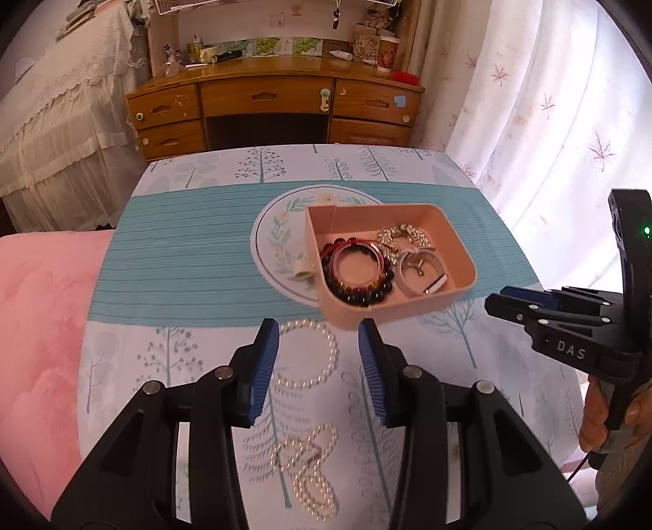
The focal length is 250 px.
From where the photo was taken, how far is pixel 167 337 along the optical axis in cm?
21.5

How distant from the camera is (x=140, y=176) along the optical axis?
0.929 meters

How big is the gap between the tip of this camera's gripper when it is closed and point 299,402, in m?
0.115

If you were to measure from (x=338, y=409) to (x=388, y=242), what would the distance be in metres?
0.201

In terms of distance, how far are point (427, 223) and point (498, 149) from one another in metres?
0.392

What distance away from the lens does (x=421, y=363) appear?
22.2 cm

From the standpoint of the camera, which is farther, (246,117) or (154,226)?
(246,117)

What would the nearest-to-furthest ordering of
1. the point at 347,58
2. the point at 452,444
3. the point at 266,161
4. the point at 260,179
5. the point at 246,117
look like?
1. the point at 452,444
2. the point at 260,179
3. the point at 266,161
4. the point at 246,117
5. the point at 347,58

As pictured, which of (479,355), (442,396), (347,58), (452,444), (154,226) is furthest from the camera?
(347,58)

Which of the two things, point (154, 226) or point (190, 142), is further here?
point (190, 142)

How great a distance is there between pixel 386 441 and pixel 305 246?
23.2 cm

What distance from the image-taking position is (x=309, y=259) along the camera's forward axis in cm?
27.3

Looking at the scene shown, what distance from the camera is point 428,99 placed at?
0.747 metres

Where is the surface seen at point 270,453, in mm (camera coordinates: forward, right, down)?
(162, -42, 168)

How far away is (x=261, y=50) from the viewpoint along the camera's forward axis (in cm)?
96.7

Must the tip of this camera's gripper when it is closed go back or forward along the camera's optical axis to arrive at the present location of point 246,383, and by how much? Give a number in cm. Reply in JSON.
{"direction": "back", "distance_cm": 5.8}

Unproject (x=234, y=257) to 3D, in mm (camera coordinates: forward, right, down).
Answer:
(284, -100, 2)

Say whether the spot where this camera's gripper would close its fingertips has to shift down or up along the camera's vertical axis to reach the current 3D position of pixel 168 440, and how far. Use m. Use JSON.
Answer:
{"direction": "down", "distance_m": 0.019}

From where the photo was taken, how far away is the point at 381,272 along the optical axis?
0.265 m

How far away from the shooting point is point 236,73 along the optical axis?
671 mm

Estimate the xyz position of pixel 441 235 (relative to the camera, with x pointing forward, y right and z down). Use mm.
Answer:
(301, 160, -27)

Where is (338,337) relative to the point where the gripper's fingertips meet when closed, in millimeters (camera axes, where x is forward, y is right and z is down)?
(106, 18, 44)

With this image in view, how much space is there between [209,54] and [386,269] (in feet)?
4.211

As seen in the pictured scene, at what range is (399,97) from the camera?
0.770 meters

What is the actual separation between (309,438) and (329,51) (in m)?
1.490

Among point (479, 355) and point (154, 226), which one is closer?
point (479, 355)

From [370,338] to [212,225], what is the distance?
11.00 inches
